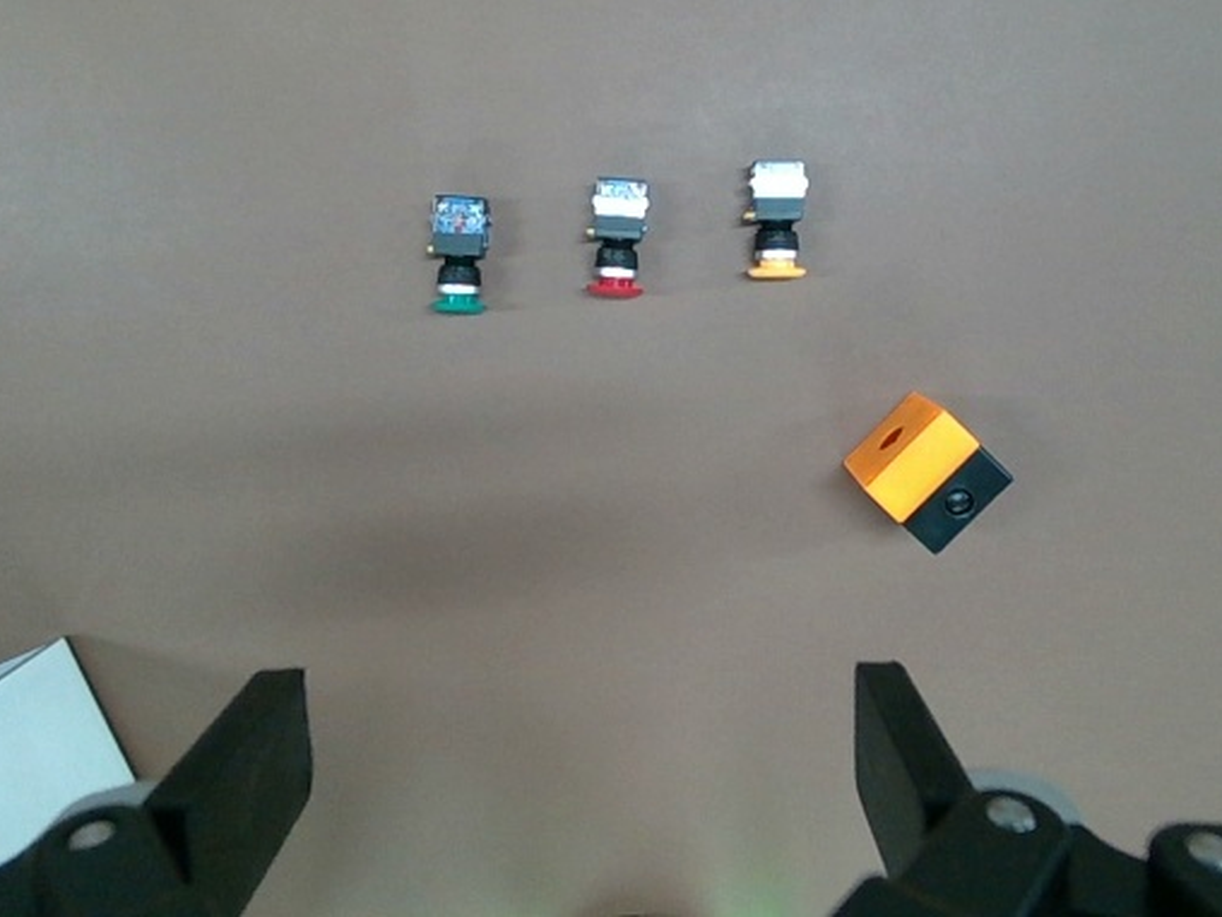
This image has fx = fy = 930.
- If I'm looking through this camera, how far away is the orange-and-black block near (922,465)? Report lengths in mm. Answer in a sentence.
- The estimated depth of the orange-and-black block near (922,465) from the camera is 587 millimeters.
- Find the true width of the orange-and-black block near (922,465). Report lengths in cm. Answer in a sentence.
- To grasp the orange-and-black block near (922,465), the gripper must open about 9 centimeters.
